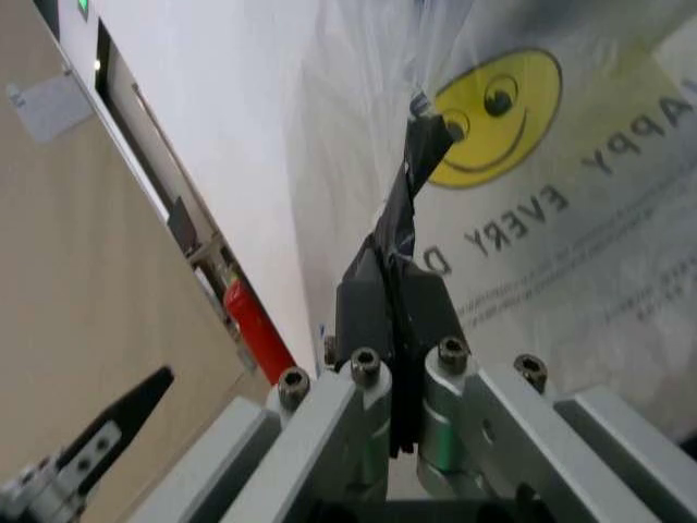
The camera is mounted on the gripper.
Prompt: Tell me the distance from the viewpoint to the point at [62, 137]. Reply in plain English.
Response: As far as I can tell, the point at [62, 137] is 183.9 centimetres from the camera.

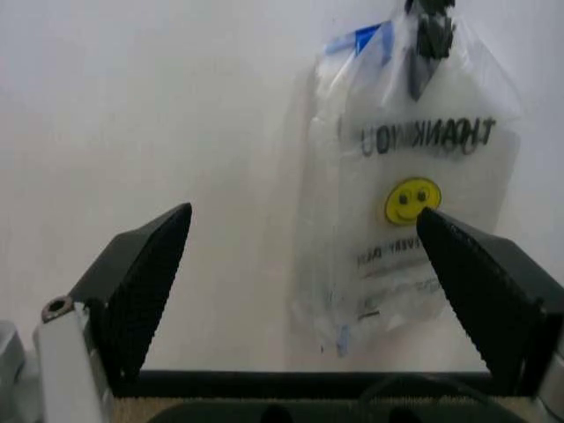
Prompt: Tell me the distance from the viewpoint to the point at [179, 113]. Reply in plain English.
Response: As far as I can tell, the point at [179, 113] is 43.7 centimetres from the camera.

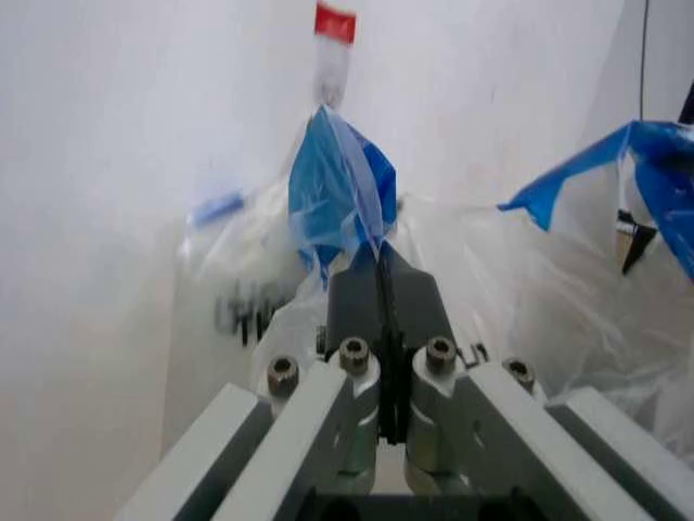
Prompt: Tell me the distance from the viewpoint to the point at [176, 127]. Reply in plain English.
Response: As far as I can tell, the point at [176, 127] is 36.5 centimetres from the camera.

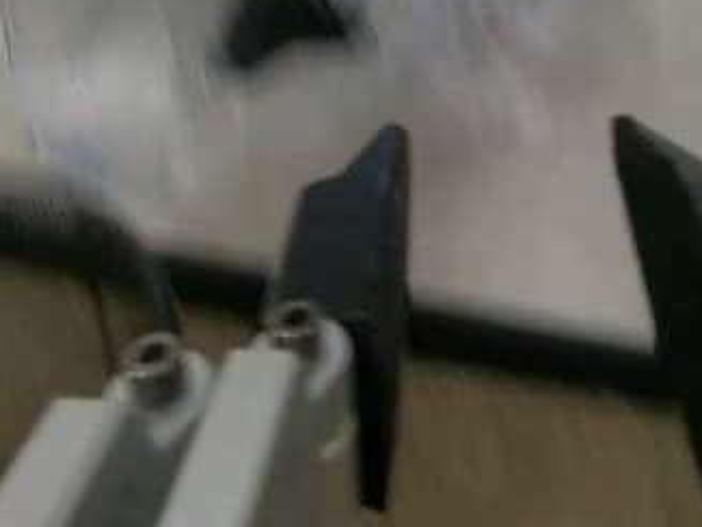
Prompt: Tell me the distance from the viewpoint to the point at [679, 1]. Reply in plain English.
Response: As far as I can tell, the point at [679, 1] is 38.7 centimetres from the camera.

